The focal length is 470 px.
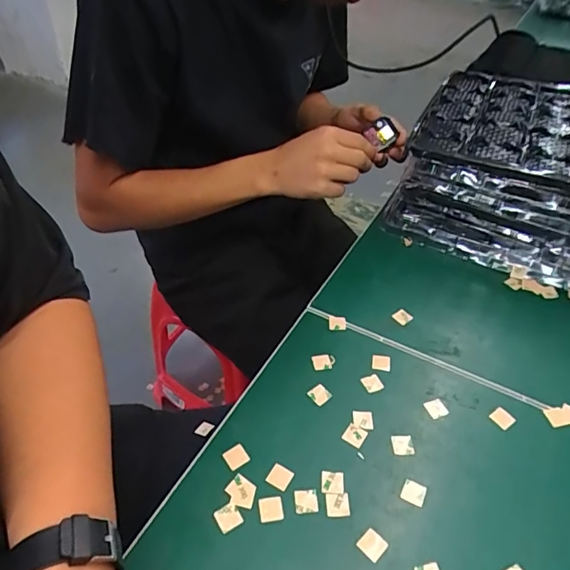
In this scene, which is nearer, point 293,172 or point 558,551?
point 558,551

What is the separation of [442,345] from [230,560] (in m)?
0.253

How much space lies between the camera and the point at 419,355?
428 millimetres

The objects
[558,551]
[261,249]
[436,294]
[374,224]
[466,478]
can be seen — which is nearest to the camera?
[558,551]

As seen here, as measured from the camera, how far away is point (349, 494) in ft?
1.089

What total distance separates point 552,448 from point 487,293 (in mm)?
180

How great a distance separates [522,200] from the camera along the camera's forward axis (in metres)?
0.467

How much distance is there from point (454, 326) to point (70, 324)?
0.338 metres

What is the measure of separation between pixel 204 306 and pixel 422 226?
15.12 inches

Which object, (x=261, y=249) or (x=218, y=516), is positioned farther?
(x=261, y=249)

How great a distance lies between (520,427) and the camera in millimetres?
377

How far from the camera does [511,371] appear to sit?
0.417 metres

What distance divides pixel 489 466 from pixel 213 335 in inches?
20.62

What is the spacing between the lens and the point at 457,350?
1.418ft

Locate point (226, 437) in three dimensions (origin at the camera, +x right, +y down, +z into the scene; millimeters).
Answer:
(-44, 116, 359)

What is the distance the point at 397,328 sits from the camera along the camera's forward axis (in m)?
0.449

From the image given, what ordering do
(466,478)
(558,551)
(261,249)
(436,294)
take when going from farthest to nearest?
(261,249)
(436,294)
(466,478)
(558,551)

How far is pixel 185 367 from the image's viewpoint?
1.569 m

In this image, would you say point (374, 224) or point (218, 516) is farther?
point (374, 224)

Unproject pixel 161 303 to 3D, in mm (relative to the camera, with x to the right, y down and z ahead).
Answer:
(-256, 39, 981)

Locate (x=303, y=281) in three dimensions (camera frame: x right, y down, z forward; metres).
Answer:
(0.030, -0.006, 0.775)

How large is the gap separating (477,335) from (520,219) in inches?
5.10

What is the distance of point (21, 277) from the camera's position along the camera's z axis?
1.012ft
